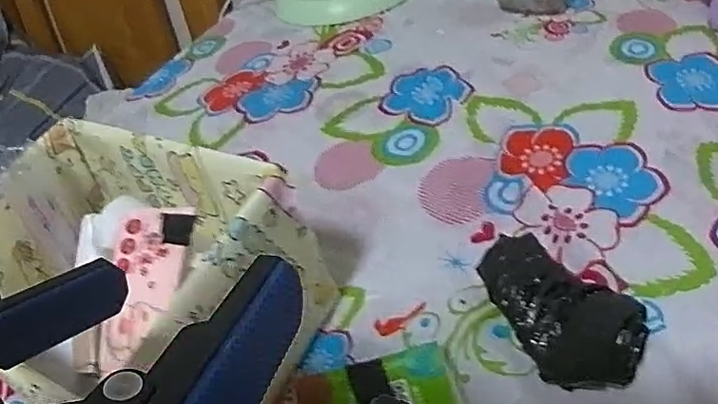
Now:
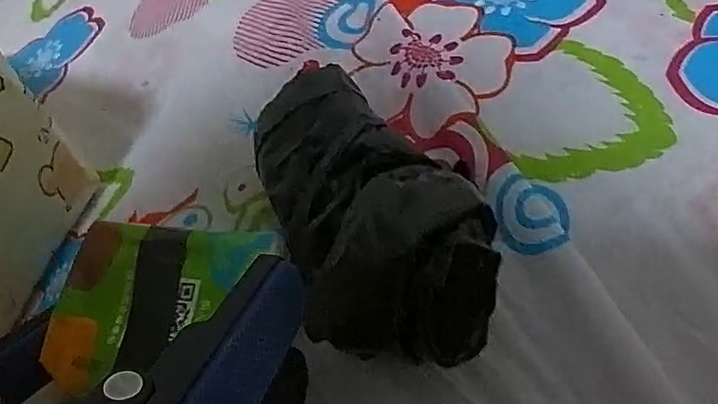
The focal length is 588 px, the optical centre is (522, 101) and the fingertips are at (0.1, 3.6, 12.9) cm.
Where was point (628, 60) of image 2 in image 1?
[686, 226]
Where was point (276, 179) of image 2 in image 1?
[508, 298]
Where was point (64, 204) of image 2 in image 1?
[322, 310]
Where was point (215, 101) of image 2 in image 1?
[421, 245]
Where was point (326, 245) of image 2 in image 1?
[547, 332]
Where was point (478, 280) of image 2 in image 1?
[641, 343]
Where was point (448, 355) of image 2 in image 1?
[624, 383]
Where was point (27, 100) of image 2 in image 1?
[312, 241]
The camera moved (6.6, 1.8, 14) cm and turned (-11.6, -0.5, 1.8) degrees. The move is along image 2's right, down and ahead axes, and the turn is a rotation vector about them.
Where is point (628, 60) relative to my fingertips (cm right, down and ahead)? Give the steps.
In image 1: (686, 226)
Lens distortion: too large to triangulate
Depth ≈ 20.6 cm
Right of the camera = (x - centre x) × depth / focal length = (628 - 522) × 20.6 / 588 = 3.7 cm
Down from the camera = (y - centre y) × depth / focal length = (60 - 101) × 20.6 / 588 = -1.4 cm
Offset = (right, down, depth) - fingertips = (3.7, -1.4, 20.6) - (0.1, 3.6, 12.9) = (3.6, -5.0, 7.7) cm
Between the fingers? no
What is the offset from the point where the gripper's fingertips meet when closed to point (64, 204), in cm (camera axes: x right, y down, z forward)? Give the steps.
In image 1: (322, 310)
Lens distortion: too large to triangulate
Depth ≈ 16.3 cm
Right of the camera ≈ -16.7 cm
Down from the camera ≈ 3.8 cm
Offset = (right, down, depth) - fingertips = (-16.7, 3.8, 16.3) - (0.1, 3.6, 12.9) = (-16.8, 0.2, 3.4) cm
Between the fingers? no
